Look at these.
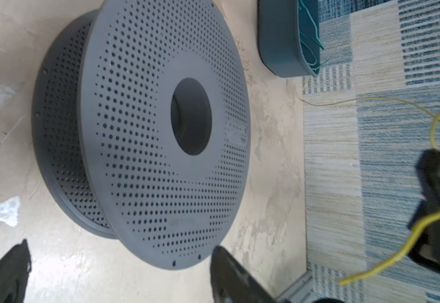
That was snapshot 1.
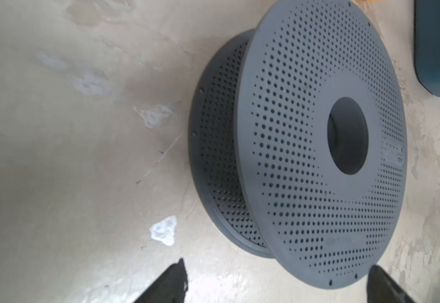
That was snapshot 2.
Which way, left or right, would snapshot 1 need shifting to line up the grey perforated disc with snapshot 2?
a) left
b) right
b
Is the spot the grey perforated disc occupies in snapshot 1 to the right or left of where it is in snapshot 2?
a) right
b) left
b
